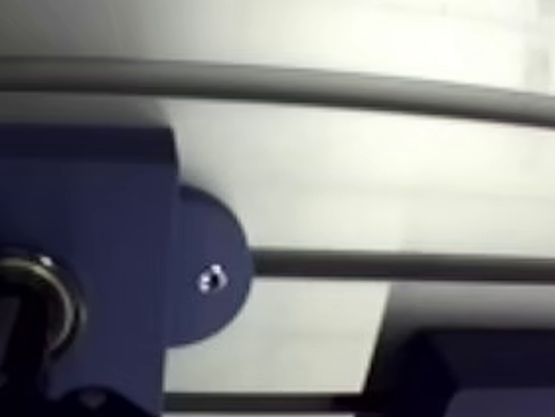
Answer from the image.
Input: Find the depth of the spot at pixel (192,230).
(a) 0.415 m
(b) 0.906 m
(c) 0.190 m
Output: (c) 0.190 m
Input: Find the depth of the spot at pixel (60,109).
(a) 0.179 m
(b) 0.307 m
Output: (a) 0.179 m
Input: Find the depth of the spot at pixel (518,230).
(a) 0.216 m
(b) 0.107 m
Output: (a) 0.216 m
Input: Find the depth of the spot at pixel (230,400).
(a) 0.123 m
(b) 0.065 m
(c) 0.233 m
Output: (c) 0.233 m
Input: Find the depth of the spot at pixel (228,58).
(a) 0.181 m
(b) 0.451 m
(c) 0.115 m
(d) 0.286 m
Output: (a) 0.181 m
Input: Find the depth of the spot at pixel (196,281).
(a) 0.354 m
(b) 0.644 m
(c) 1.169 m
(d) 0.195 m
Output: (d) 0.195 m
